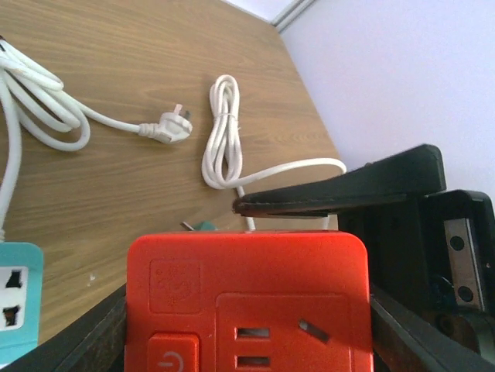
Q: Is the white plug located at <174, 128> on the gripper's right or left side?
A: Left.
Q: Is the teal power strip located at <21, 259> inside 30 centimetres of the manipulator's finger tips?
A: Yes.
Q: So how far away from us is the white plug located at <174, 128> in this picture (cm)?
A: 31.5 centimetres.
